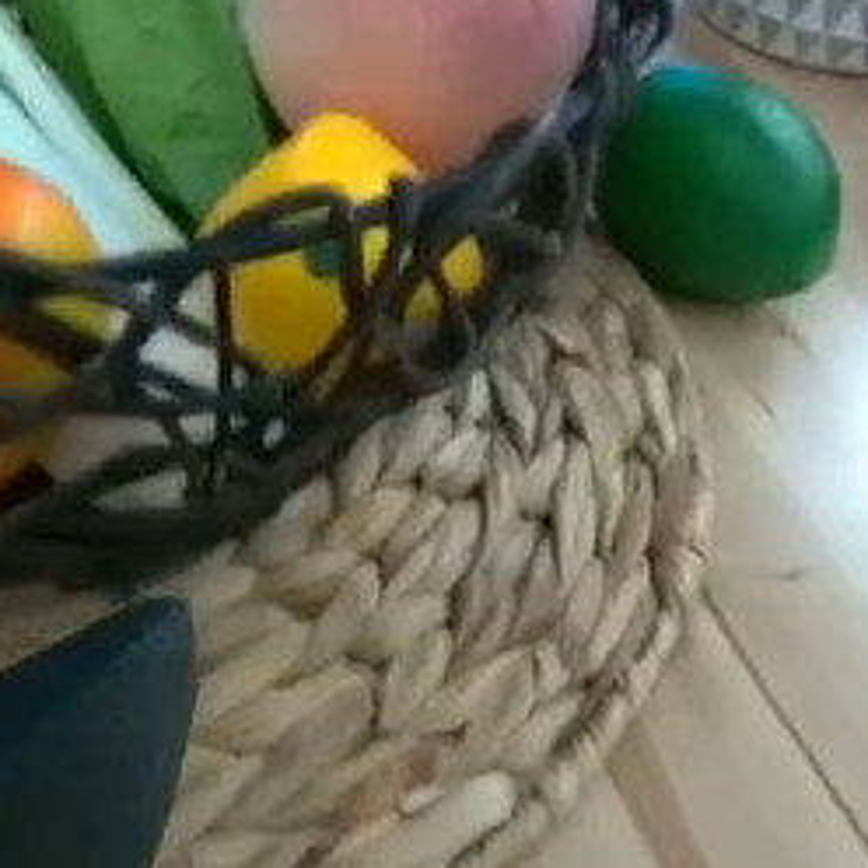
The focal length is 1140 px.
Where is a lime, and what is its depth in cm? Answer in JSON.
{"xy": [715, 190], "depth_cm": 32.4}
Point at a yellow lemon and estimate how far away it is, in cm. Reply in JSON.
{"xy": [288, 299], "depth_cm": 17.5}
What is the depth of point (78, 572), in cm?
20.7
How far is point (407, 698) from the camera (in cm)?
22.1
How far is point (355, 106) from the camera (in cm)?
22.9
